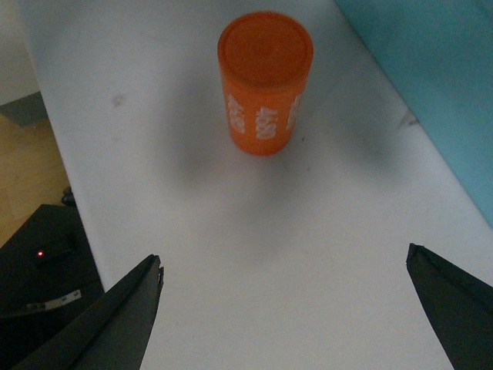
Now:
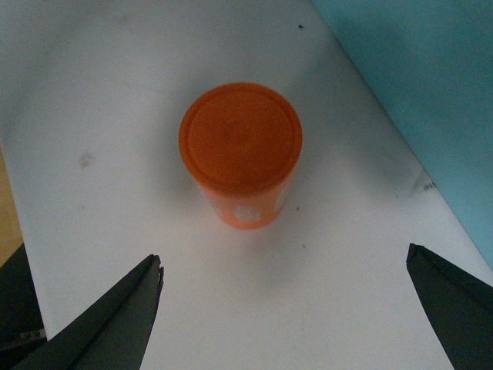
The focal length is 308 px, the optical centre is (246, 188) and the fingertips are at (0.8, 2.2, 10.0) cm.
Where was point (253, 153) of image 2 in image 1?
[276, 60]
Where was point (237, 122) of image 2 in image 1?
[263, 39]
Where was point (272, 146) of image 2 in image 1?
[290, 56]
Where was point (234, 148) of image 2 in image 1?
[261, 57]
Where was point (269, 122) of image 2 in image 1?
[288, 39]
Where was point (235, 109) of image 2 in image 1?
[261, 30]
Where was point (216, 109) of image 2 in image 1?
[246, 30]
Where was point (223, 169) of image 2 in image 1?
[252, 71]
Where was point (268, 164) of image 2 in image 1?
[287, 69]
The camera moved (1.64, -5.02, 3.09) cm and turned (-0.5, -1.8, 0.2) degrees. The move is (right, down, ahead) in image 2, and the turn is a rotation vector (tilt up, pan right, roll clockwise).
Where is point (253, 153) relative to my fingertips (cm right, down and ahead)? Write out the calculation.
Same point in image 1: (276, 60)
Lens distortion: small
With the camera's turn undone = (276, 60) rotated by (0.5, 1.8, -0.2) degrees = (285, 56)
Disparity in y = 56 - 153 = -97 px
Pixels from centre = 56 - 188 = -132 px
Depth = (focal length * move down - pixels from centre * move ahead) / disparity = (308 * (-5.02) - (-132) * 3.09) / (-97) = (-1546.16 - (-407.88)) / (-97) = -1138.28 / (-97) = 11.7 cm
Right of the camera = (x - centre x) * depth / focal length = (253 - 246) * 11.7 / 308 = 0.3 cm
Down from the camera = (y - centre y) * depth / focal length = (153 - 188) * 11.7 / 308 = -1.3 cm
Offset = (right, down, depth) - fingertips = (0.3, -1.3, 11.7) - (0.8, 2.2, 10.0) = (-0.5, -3.5, 1.7) cm
Between the fingers? no
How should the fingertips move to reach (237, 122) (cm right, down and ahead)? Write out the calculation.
Same point in image 1: (263, 39)
Lens distortion: small
With the camera's turn undone = (263, 39) rotated by (0.5, 1.8, -0.2) degrees = (272, 35)
Disparity in y = 35 - 122 = -87 px
Pixels from centre = 35 - 188 = -153 px
Depth = (focal length * move down - pixels from centre * move ahead) / disparity = (308 * (-5.02) - (-153) * 3.09) / (-87) = (-1546.16 - (-472.77)) / (-87) = -1073.39 / (-87) = 12.3 cm
Right of the camera = (x - centre x) * depth / focal length = (237 - 246) * 12.3 / 308 = -0.4 cm
Down from the camera = (y - centre y) * depth / focal length = (122 - 188) * 12.3 / 308 = -2.6 cm
Offset = (right, down, depth) - fingertips = (-0.4, -2.6, 12.3) - (0.8, 2.2, 10.0) = (-1.2, -4.8, 2.3) cm
Between the fingers? no
